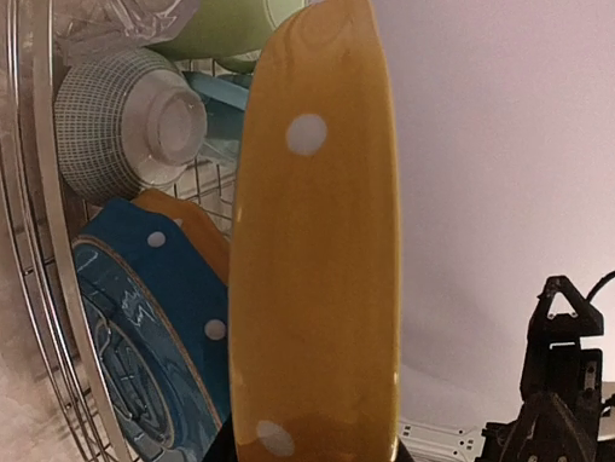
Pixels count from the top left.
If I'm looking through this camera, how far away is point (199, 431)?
Point (199, 431) is at a depth of 168 millimeters.
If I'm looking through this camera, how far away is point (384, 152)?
Point (384, 152) is at a depth of 61 millimeters.
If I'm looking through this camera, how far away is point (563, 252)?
Point (563, 252) is at a depth of 658 millimeters.
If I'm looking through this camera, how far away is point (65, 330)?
Point (65, 330) is at a depth of 273 millimeters.
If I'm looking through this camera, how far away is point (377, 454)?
Point (377, 454) is at a depth of 60 millimeters.
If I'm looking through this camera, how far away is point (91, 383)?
Point (91, 383) is at a depth of 177 millimeters.
